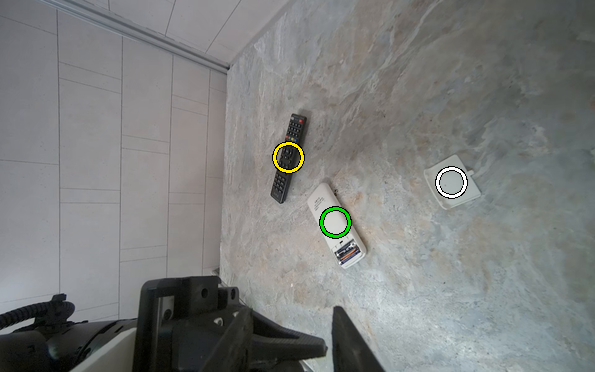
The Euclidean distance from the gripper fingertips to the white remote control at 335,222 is twenty-six centimetres.
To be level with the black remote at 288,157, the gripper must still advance thirty-seven centimetres.
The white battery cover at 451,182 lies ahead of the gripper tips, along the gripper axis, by fifteen centimetres.
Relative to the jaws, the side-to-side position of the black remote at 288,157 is one centimetre to the right.
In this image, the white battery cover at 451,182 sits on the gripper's right.
